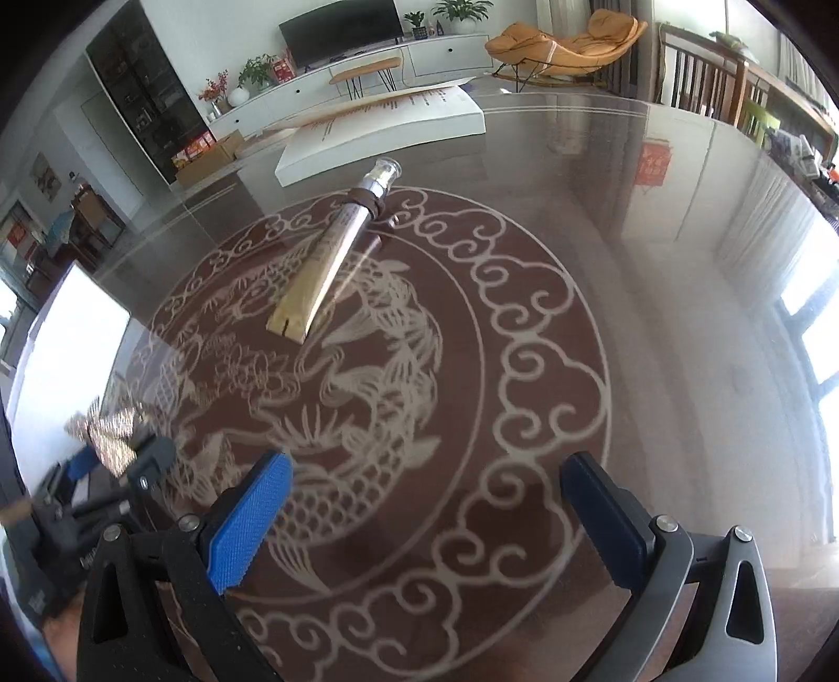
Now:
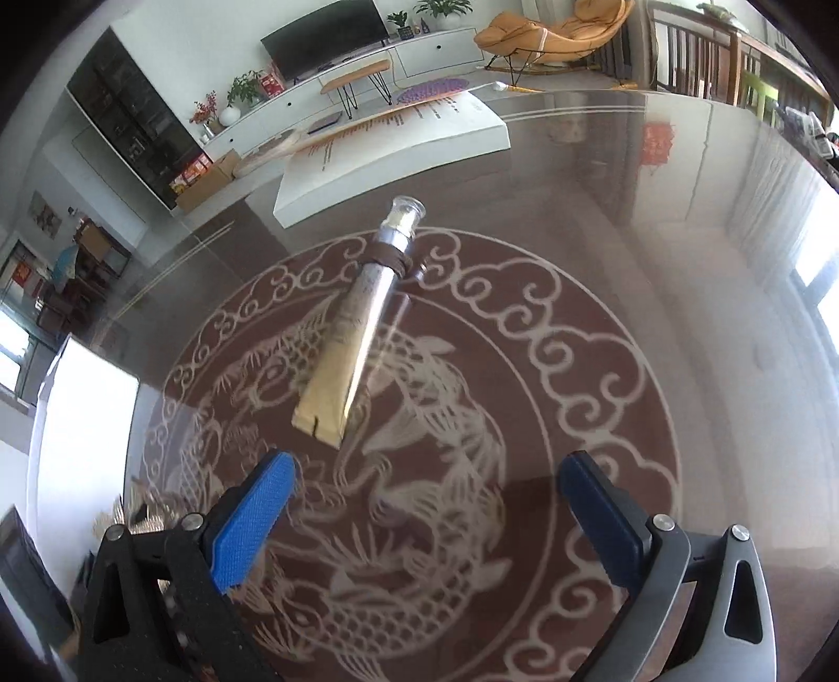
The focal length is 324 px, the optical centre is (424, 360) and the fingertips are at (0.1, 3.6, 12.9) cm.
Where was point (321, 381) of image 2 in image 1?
[295, 290]
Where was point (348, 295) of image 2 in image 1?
[329, 226]
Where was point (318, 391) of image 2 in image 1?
[292, 298]
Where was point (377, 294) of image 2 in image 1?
[352, 226]
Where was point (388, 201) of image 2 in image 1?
[373, 164]
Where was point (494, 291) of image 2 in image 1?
[448, 230]
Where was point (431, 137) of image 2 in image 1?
[417, 119]
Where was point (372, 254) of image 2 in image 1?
[352, 196]
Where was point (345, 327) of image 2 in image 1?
[323, 248]
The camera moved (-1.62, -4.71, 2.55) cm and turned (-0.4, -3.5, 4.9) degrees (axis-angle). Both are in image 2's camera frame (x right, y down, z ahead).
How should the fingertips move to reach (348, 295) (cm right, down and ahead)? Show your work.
In image 1: (329, 226)
Lens distortion: too large to triangulate
Depth by eye ~ 16.4 cm
Right of the camera ~ -4.0 cm
Down from the camera ~ -3.4 cm
From the fingertips = (right, down, depth) - fingertips = (-4.0, -3.4, 16.4) - (0.1, 3.6, 12.9) = (-4.1, -7.0, 3.5) cm
Between the fingers? no
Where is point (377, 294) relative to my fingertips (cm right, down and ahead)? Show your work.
In image 1: (352, 226)
Lens distortion: too large to triangulate
Depth by eye ~ 15.9 cm
Right of the camera = (x - centre x) * depth / focal length = (377 - 424) * 15.9 / 324 = -2.3 cm
Down from the camera = (y - centre y) * depth / focal length = (294 - 360) * 15.9 / 324 = -3.2 cm
From the fingertips = (right, down, depth) - fingertips = (-2.3, -3.2, 15.9) - (0.1, 3.6, 12.9) = (-2.4, -6.8, 3.0) cm
Between the fingers? no
